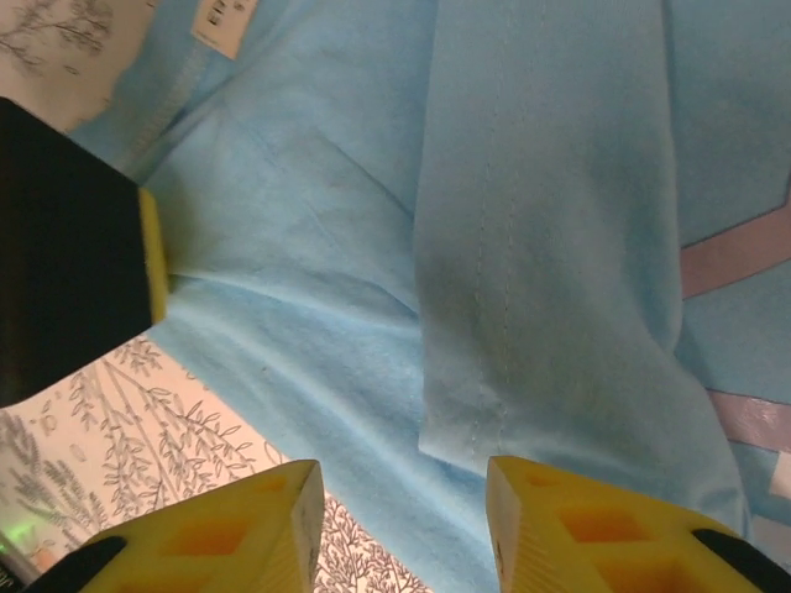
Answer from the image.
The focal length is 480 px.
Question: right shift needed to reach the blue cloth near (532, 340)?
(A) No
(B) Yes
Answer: B

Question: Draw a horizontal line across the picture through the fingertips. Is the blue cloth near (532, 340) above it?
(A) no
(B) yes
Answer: B

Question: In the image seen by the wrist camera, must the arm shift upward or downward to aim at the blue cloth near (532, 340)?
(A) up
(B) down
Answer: A

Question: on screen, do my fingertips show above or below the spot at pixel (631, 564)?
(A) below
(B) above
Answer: B

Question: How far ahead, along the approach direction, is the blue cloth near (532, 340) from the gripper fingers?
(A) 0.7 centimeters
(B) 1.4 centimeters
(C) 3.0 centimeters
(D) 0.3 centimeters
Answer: C

